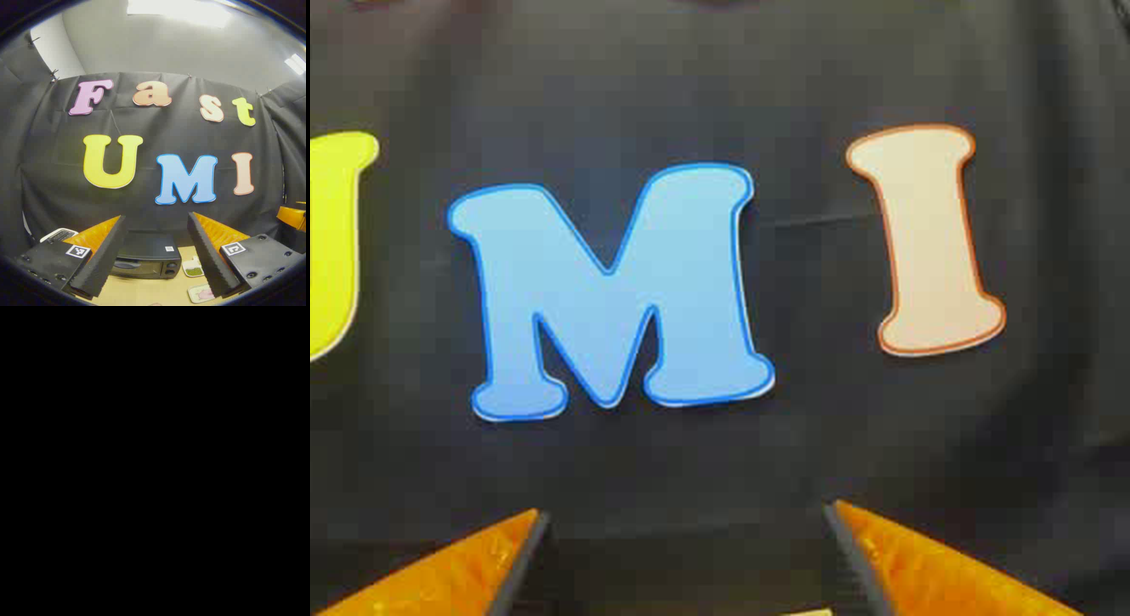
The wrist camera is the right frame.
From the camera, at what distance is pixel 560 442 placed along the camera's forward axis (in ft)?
2.14

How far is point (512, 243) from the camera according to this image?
0.63 metres

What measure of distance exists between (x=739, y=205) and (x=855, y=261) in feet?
0.49

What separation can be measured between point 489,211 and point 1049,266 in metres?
0.68

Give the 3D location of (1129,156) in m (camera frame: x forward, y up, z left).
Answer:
(0.701, 0.221, -0.577)

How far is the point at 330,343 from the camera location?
608 mm

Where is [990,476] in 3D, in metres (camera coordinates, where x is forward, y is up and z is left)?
(0.707, -0.245, -0.343)

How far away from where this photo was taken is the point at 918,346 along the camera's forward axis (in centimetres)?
69.0

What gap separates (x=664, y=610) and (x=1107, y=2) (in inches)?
45.41

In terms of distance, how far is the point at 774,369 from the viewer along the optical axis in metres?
0.68

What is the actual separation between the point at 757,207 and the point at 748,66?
0.638ft

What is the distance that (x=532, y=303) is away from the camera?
25.15 inches

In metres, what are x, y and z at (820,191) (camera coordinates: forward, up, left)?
(0.682, 0.147, -0.115)

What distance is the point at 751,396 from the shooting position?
0.67 metres

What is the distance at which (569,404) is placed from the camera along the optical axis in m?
0.65

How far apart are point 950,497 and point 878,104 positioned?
550mm

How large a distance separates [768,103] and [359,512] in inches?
29.35

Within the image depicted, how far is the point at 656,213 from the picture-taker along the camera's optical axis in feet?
2.14
